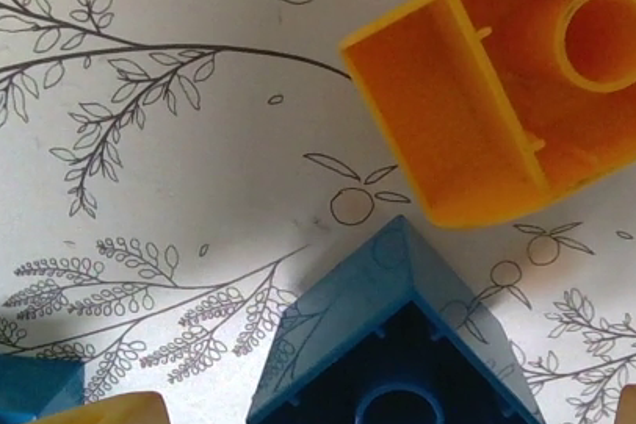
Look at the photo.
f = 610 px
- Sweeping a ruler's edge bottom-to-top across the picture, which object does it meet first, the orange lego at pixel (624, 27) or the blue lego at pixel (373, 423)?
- the blue lego
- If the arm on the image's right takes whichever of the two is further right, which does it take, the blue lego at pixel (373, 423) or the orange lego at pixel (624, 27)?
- the orange lego
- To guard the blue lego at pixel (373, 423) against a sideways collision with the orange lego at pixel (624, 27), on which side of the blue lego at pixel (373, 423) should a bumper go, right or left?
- right
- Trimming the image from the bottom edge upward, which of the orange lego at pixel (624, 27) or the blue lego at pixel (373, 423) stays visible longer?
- the orange lego
